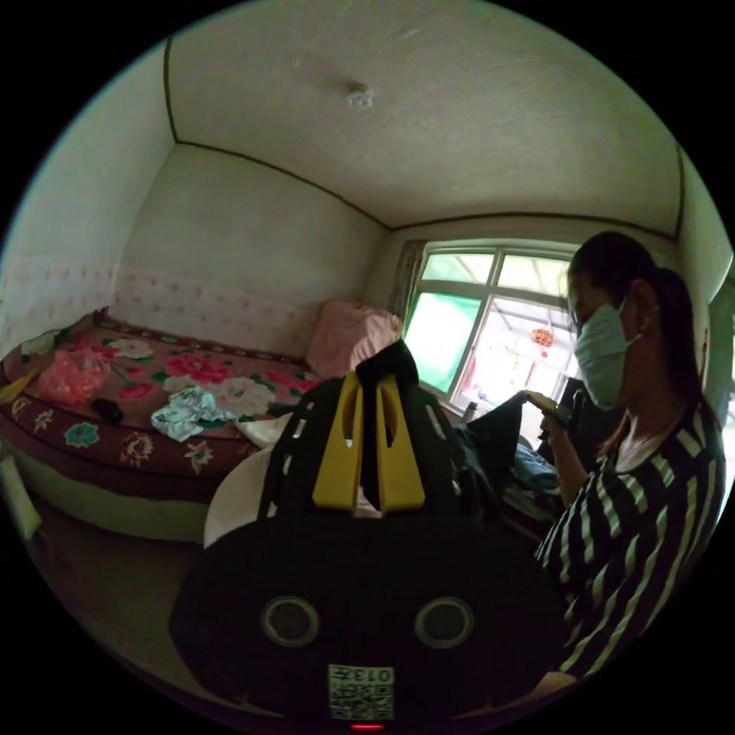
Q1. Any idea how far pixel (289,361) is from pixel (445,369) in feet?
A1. The distance is about 5.9 ft.

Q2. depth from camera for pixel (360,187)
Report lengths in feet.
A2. 6.1 ft or so.

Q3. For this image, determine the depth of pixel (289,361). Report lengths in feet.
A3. 8.1 ft, roughly.

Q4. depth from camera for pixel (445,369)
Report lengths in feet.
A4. Roughly 7.1 ft.

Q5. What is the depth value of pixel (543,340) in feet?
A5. It's about 5.2 ft away.

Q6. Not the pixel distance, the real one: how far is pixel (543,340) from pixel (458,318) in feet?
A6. It's about 3.0 ft.

